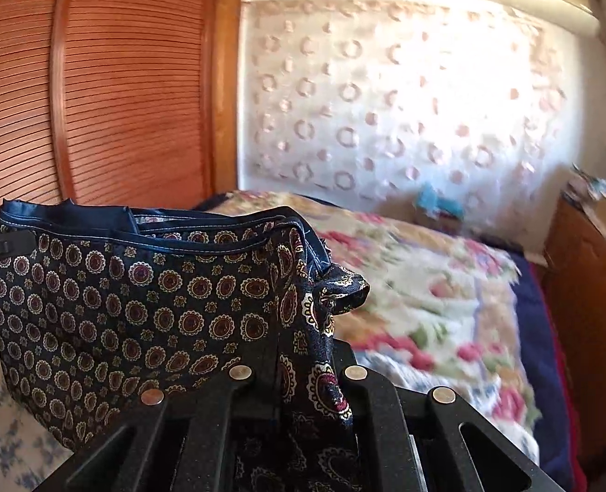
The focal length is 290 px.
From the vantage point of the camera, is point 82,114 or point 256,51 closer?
point 82,114

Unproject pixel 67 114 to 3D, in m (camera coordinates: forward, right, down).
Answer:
(0.581, -0.690, -0.393)

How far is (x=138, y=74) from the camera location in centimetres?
75.6

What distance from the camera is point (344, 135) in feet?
6.055

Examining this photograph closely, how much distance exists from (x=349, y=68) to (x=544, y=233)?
1.705m

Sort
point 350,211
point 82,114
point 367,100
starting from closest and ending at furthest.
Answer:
point 82,114 < point 350,211 < point 367,100

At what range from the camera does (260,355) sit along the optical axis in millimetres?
82

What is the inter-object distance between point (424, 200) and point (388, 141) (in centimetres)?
44.7

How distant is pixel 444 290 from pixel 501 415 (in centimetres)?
45.2

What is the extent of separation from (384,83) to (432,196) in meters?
0.780

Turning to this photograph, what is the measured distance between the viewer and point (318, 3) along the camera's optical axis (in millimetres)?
1480

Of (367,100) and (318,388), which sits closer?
(318,388)

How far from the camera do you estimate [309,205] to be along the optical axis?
1.345 metres

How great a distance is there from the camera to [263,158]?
2173mm

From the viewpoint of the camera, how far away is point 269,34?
1.703m

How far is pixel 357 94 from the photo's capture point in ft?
5.534

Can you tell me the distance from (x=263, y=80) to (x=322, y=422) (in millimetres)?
2238

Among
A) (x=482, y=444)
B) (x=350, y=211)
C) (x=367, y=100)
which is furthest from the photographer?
(x=367, y=100)

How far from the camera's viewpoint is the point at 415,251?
3.406 feet

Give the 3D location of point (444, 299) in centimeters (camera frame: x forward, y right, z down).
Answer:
(78.4, 42.1, 15.9)

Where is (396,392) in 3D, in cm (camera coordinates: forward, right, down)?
(6.6, 2.4, 3.8)

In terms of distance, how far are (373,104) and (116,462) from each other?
195.4 centimetres

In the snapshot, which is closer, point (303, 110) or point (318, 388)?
point (318, 388)
